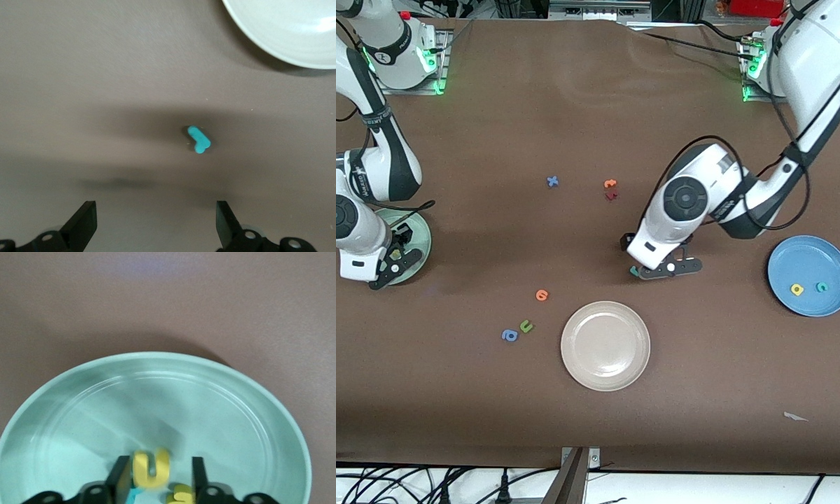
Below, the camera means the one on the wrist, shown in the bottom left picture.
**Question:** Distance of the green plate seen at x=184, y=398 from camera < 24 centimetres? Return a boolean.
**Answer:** true

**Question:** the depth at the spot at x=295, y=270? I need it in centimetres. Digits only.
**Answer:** 13.9

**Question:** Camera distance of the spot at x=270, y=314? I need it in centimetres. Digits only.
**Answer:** 14.7

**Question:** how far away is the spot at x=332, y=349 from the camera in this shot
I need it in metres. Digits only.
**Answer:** 0.154

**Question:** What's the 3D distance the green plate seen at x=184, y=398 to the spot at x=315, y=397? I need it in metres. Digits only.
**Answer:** 0.089

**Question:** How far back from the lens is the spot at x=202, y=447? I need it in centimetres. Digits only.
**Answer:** 16.9

